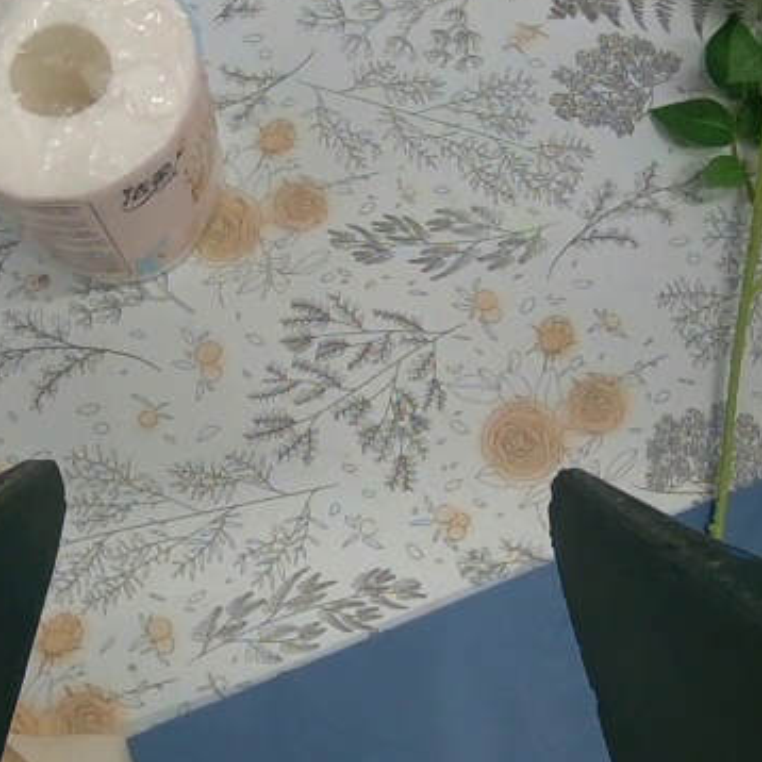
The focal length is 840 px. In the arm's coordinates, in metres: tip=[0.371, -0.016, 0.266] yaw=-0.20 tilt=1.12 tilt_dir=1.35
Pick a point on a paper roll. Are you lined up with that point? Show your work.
Paper roll: pixel (69, 105)
Spot straight below the gripper: (288, 548)
Error right in the image ~ -0.088 m
Error up in the image ~ 0.163 m
Image right, in the arm's axes = (cos(yaw), sin(yaw)) = (cos(-0.20), sin(-0.20)) = (0.980, -0.199)
Image up, in the arm's axes = (-sin(yaw), cos(yaw)) = (0.199, 0.980)
Move = error right * image right + error up * image up = -0.088 * (0.980, -0.199) + 0.163 * (0.199, 0.980) = (-0.054, 0.177) m
Goal = tip + move = (0.371, -0.016) + (-0.054, 0.177) = (0.317, 0.161) m
Distance to move = sqrt((-0.054)**2 + 0.177**2) = 0.185 m
Lined up (within 0.02 m)? 0.185 >= 0.02, so no
